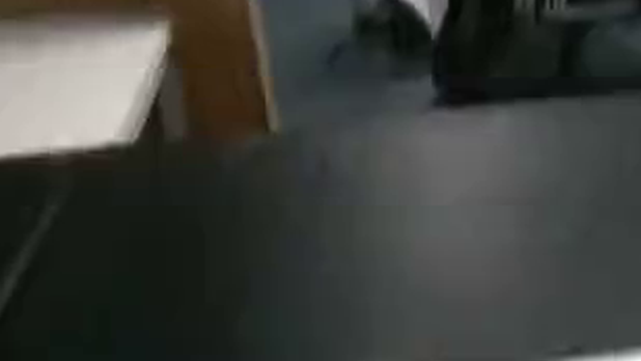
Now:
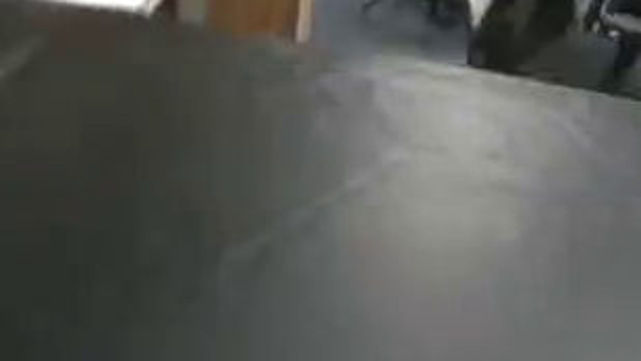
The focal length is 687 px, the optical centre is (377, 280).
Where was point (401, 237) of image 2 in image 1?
[370, 270]
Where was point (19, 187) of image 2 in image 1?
[83, 310]
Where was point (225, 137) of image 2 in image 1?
[222, 230]
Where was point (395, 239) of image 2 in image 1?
[366, 273]
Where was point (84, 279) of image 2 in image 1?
out of view
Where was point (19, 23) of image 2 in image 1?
[46, 183]
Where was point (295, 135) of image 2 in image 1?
[276, 213]
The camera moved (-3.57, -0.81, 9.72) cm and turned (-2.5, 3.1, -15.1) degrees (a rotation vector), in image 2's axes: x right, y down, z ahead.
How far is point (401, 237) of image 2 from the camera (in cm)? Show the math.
Same point in image 1: (370, 270)
Lens distortion: small
With the camera's turn undone = (370, 270) rotated by (2.5, -3.1, 15.1) degrees = (340, 234)
Disparity in x = 340 - 401 = -61 px
Pixels from centre = 340 - 377 = -37 px
Depth = (focal length · move right - pixels from centre · move ahead) / disparity = (687 · (-3.57) - (-37) · 9.72) / (-61) = (-2452.59 - (-359.64)) / (-61) = -2092.95 / (-61) = 34.3 cm
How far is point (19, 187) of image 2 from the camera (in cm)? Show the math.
Same point in image 1: (83, 310)
Lens distortion: small
With the camera's turn undone = (83, 310) rotated by (2.5, -3.1, 15.1) degrees = (44, 196)
Disparity in x = 44 - 19 = 25 px
Pixels from centre = 44 - 377 = -333 px
Depth = (focal length · move right - pixels from centre · move ahead) / disparity = (687 · (-3.57) - (-333) · 9.72) / 25 = (-2452.59 - (-3236.76)) / 25 = 784.17 / 25 = 31.4 cm
